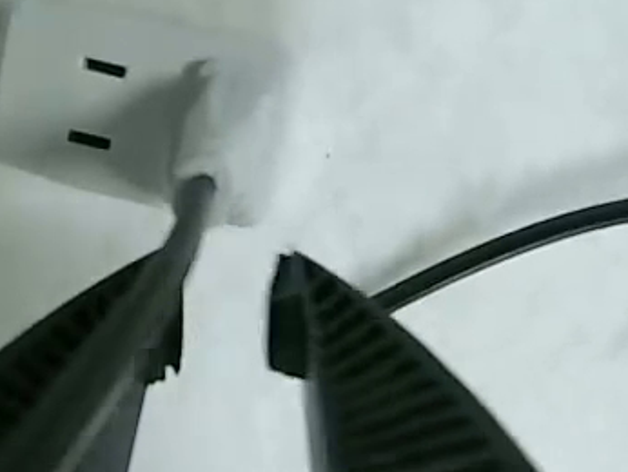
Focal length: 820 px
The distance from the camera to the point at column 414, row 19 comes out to 14.4 centimeters.
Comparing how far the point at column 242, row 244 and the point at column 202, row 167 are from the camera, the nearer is the point at column 202, row 167.
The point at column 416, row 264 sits 15.7 centimeters from the camera.
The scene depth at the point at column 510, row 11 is 14.5 centimeters.
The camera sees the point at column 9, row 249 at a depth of 15.0 centimeters.
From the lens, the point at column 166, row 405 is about 16.1 centimeters away.
